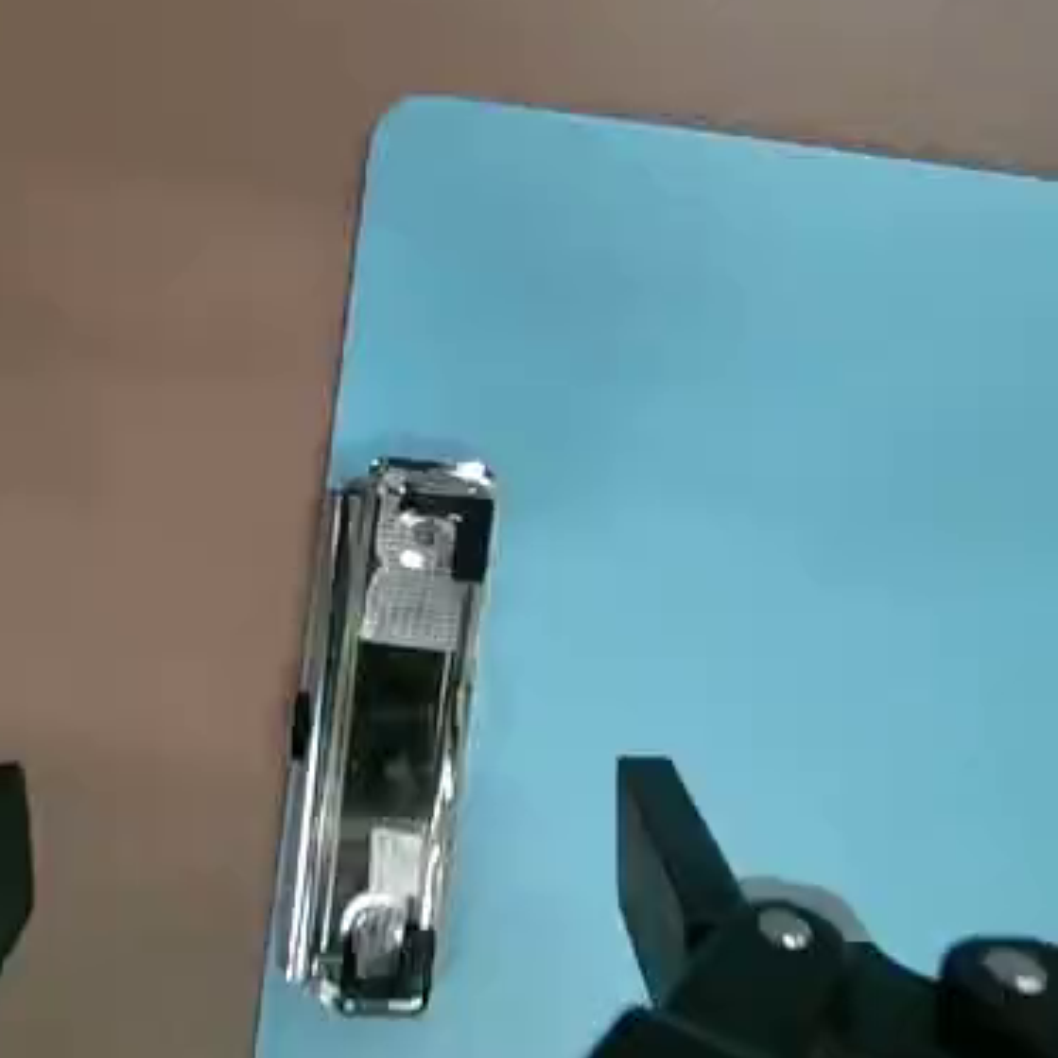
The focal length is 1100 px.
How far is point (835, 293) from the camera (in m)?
0.190
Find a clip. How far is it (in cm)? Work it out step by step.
Position in the image: (398, 736)
Opposite edges: (344, 1014), (414, 459)
Apparent size = √((414 - 344)² + (1014 - 459)²) = 559 px
Actual size ≈ 10.0 cm
Depth = focal length · actual size / apparent size = 1100 · 10.0 / 559 = 19.7 cm
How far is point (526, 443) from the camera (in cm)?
19.3
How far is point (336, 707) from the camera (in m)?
0.192
